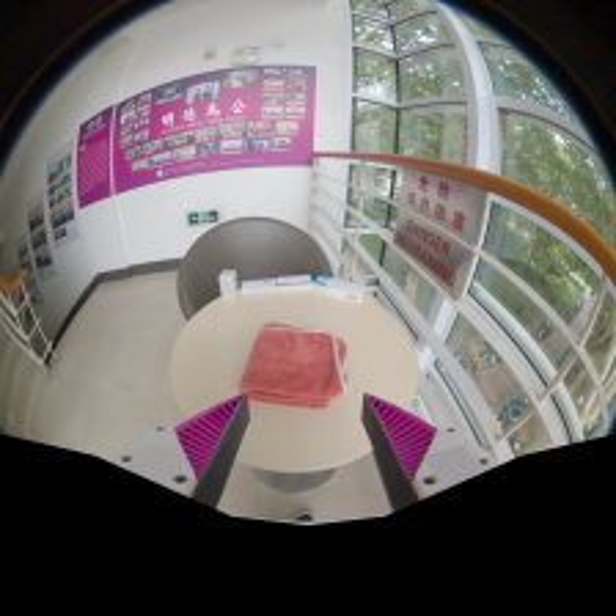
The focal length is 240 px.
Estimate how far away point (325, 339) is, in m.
0.50
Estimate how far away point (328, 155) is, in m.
1.50
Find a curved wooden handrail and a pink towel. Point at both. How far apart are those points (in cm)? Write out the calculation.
Curved wooden handrail: at (477, 177), depth ≈ 38.3 cm
Pink towel: at (287, 364), depth ≈ 45.4 cm
Difference across the image ≈ 59.0 cm
Depth difference = 45.4 − 38.3 = 7.1 cm
Straight-line distance = √(difference across the image² + depth difference²) = √(59.0² + 7.1²) = 59.4 cm
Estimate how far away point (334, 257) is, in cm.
277.5
